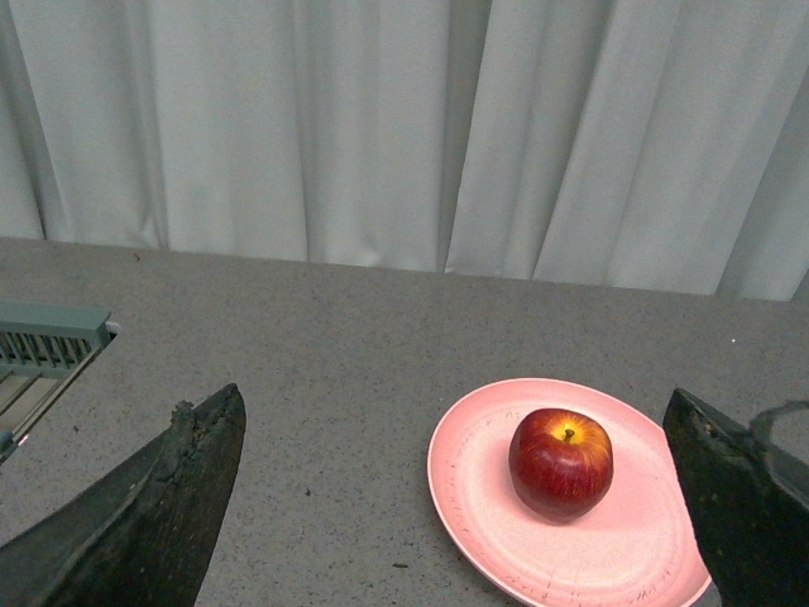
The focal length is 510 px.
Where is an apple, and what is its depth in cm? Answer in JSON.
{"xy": [561, 460], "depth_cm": 35.8}
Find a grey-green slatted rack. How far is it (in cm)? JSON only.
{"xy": [46, 348], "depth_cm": 60.3}
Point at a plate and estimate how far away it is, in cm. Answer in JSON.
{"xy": [480, 493], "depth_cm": 40.7}
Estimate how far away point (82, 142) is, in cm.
66.1
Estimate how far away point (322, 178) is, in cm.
66.8
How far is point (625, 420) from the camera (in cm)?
46.7
